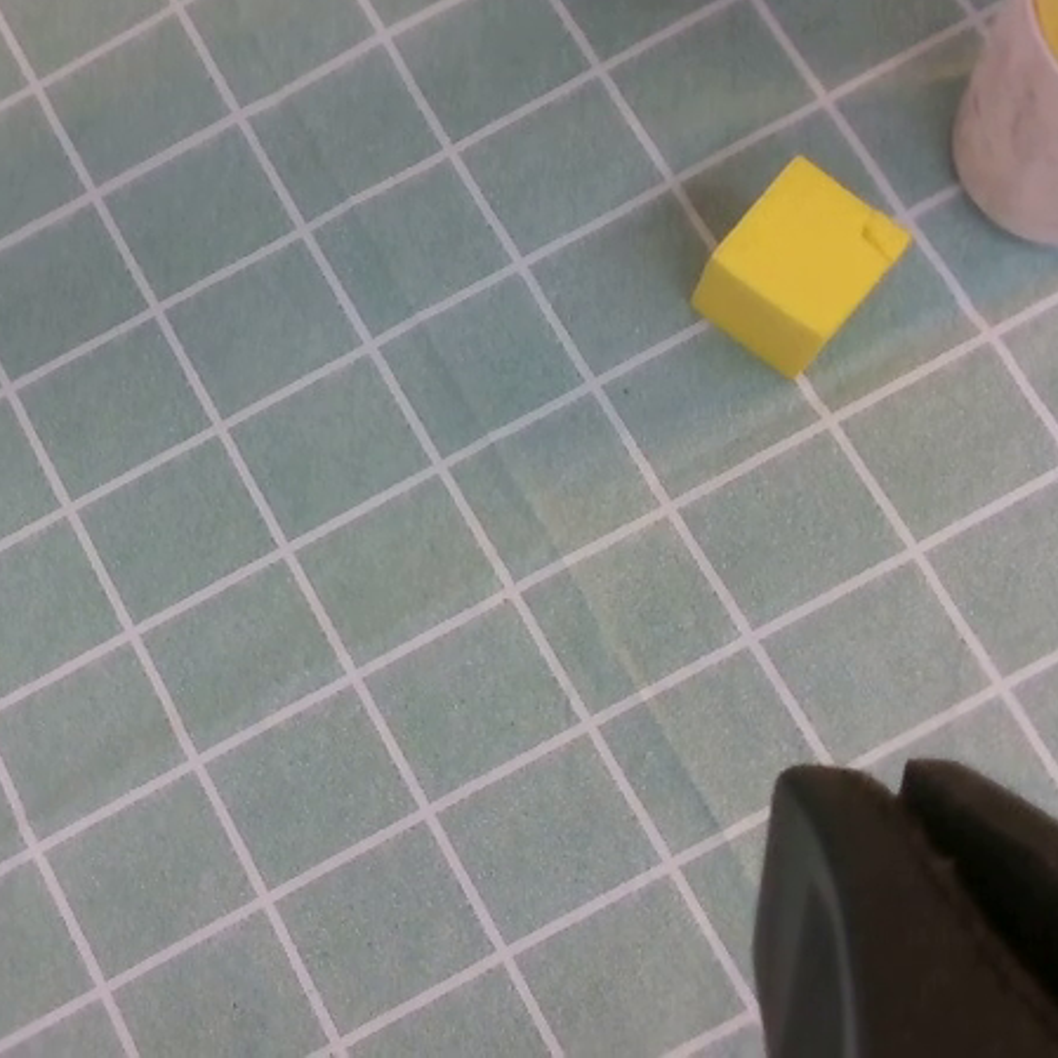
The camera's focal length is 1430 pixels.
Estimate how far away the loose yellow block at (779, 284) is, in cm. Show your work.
Actual span ≈ 4.7 cm
Opposite edges: (733, 340), (855, 196)
Apparent span = √((855 − 733)² + (340 − 196)²) = 189 px
Distance = focal length × actual span / apparent span = 1430 × 4.7 / 189 = 35.6 cm
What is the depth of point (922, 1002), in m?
0.081
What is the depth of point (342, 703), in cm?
38.1
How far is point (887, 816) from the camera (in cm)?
10.2
